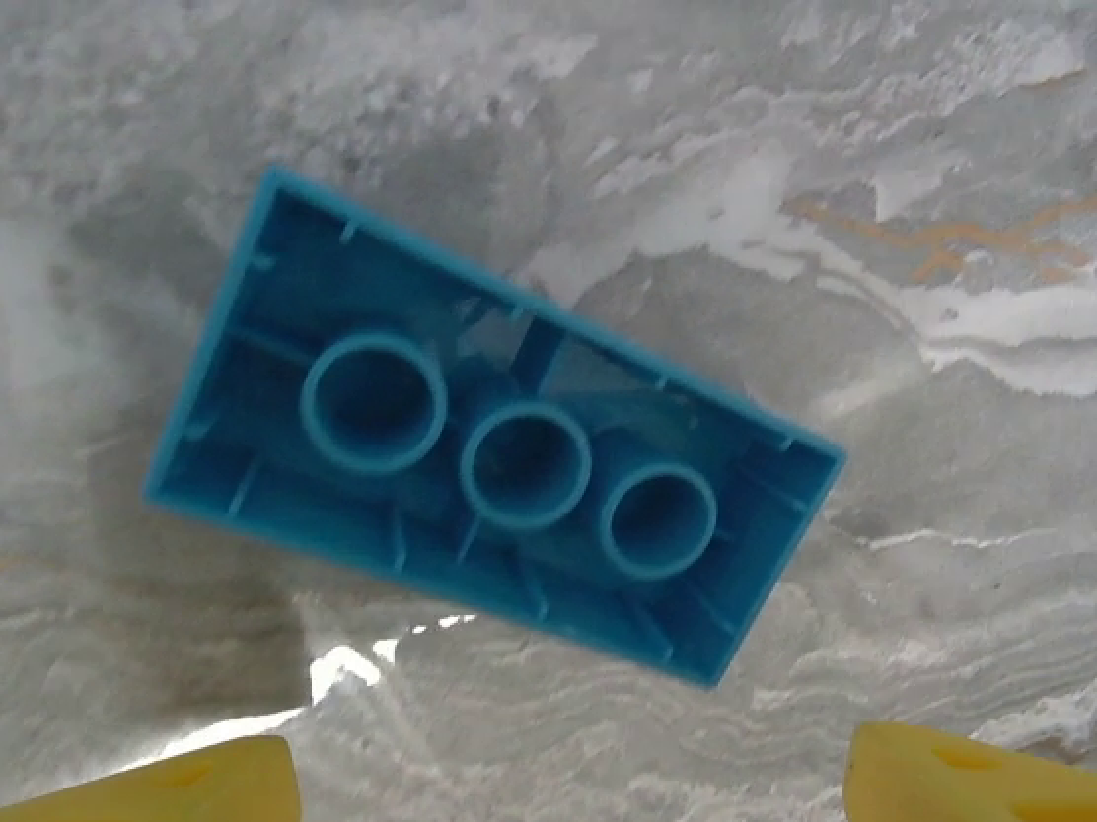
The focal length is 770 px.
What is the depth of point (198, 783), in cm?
7.8
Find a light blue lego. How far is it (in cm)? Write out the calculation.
Position in the image: (395, 414)
Endpoints: (206, 328), (767, 594)
Span in pixels = sqrt((767 - 206)**2 + (594 - 328)**2) = 621 px
True span ~ 6.3 cm
Depth = focal length * true span / span in pixels = 770 * 6.3 / 621 = 7.8 cm
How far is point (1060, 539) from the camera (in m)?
0.126
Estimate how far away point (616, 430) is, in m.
0.092
